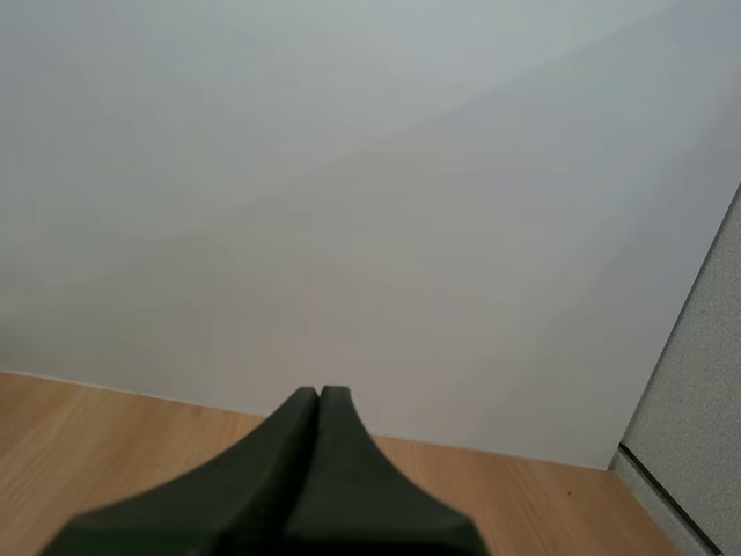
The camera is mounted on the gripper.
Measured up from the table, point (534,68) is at 0.439 m.
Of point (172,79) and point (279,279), point (172,79) is higher.
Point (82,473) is 0.000 m above the table.
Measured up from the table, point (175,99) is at 0.329 m.
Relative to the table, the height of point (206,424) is 0.000 m.
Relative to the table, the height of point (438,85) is 0.400 m.
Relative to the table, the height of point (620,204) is 0.335 m.
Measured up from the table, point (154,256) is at 0.170 m.
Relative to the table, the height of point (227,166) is 0.279 m.
